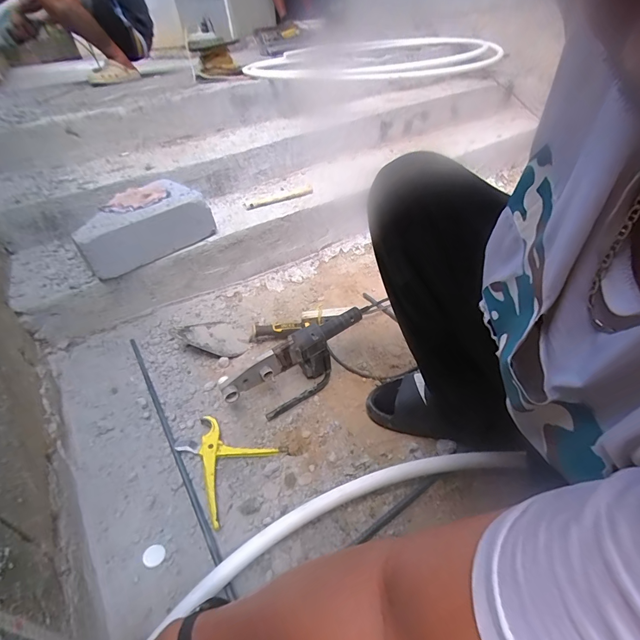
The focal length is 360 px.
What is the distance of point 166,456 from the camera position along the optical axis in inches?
25.70

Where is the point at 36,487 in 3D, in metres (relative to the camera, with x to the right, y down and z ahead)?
(-0.385, 0.228, 0.487)

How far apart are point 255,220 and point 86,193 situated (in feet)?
1.524

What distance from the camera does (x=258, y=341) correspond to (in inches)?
34.54

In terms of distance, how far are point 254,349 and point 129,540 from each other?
438 millimetres

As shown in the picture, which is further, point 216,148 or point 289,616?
point 216,148

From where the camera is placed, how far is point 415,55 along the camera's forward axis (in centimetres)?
187.7

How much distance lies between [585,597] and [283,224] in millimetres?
964

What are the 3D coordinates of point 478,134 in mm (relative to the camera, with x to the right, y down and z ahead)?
(660, -772, 1493)

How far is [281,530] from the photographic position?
525mm

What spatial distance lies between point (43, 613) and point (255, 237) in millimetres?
804

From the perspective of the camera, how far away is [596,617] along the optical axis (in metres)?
0.122

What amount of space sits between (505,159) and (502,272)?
1.480 m

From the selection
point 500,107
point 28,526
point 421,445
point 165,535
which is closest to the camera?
point 28,526

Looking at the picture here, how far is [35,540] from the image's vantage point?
43.4 cm

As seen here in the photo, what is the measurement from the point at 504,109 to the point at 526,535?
1988 mm

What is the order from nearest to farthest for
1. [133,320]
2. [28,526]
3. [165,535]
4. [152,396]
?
1. [28,526]
2. [165,535]
3. [152,396]
4. [133,320]

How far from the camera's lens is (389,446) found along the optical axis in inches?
26.05

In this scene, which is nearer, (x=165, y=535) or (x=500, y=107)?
(x=165, y=535)

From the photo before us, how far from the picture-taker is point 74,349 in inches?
33.35

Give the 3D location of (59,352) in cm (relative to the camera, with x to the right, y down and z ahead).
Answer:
(-60.5, 7.6, 83.2)

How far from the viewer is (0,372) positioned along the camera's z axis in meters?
0.563

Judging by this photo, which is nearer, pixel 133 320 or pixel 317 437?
pixel 317 437
